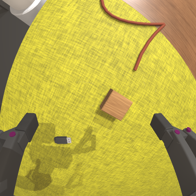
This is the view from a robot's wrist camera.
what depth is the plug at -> About 23.3 centimetres.
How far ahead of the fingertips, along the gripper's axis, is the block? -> About 10.1 centimetres.
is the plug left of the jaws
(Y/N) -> Y.
